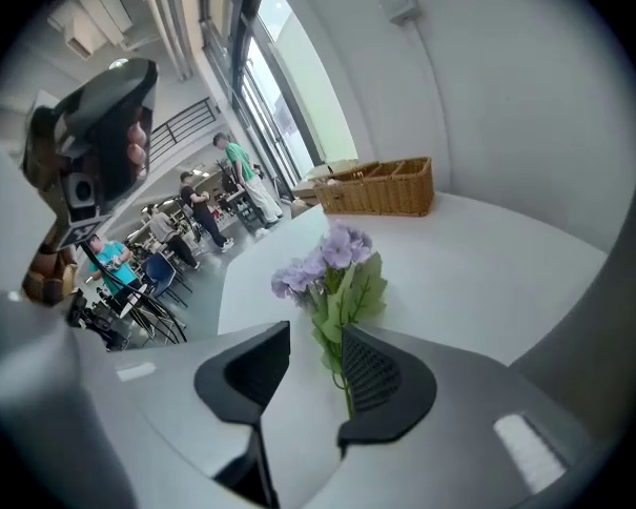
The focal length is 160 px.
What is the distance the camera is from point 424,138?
350mm

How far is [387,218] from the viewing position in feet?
1.117

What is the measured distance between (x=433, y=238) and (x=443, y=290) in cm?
10.8

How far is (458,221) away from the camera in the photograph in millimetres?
241

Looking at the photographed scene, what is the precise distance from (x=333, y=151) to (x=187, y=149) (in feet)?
15.844

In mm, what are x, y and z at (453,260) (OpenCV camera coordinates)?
(206, 11, 199)

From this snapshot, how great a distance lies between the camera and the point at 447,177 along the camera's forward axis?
368 millimetres

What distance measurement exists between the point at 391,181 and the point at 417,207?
77mm

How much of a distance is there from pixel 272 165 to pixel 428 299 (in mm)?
3252

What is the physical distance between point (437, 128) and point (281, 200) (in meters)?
3.687

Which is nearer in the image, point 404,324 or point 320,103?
point 404,324

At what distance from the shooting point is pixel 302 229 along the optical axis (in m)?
0.471

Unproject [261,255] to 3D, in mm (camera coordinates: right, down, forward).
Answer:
(-168, 2, 456)

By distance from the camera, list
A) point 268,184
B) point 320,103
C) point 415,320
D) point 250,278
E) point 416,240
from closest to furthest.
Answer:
1. point 415,320
2. point 416,240
3. point 250,278
4. point 320,103
5. point 268,184

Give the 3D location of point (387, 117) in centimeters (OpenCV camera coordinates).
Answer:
(23.0, -44.7, 39.2)

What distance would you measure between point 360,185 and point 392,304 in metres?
0.266

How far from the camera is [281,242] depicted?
465mm

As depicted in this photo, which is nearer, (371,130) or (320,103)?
(371,130)

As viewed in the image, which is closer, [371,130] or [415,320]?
[415,320]

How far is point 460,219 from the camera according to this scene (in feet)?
0.791

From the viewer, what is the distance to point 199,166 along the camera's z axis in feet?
11.818

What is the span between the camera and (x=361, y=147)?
0.556 metres

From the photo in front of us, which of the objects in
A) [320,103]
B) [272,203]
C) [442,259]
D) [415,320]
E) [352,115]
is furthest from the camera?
[272,203]
